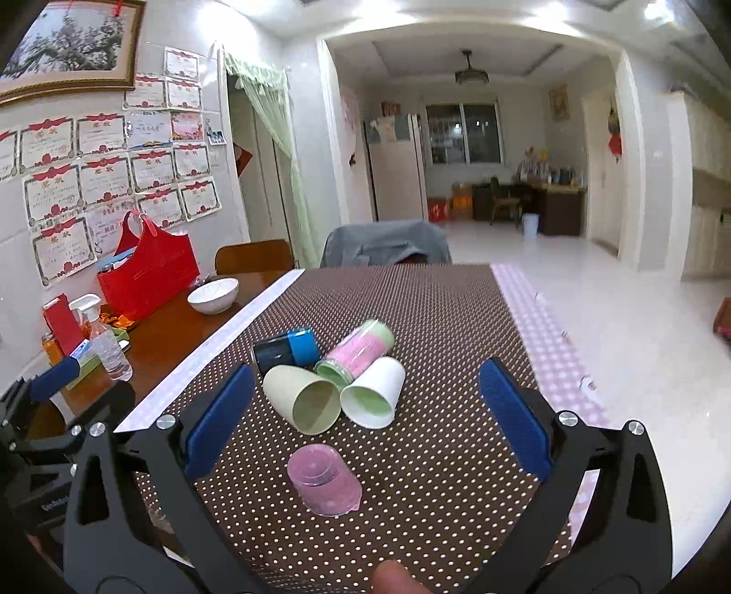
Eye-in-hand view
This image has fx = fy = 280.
the red bag at [148, 269] camera range (millimeters): 790
distance from camera to the pink-green tumbler at [359, 348] (millimeters): 413
depth at the grey cover at [385, 244] (millimeters): 1124
